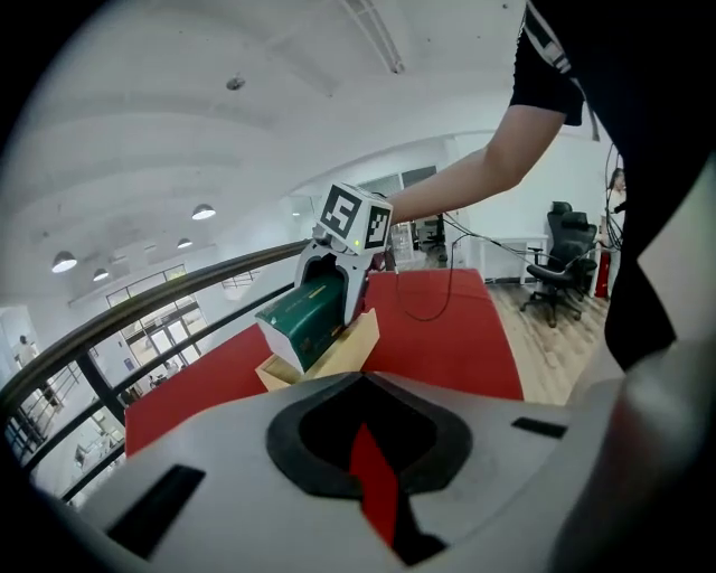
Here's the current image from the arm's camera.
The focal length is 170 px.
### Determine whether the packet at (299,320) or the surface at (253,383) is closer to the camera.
the packet at (299,320)

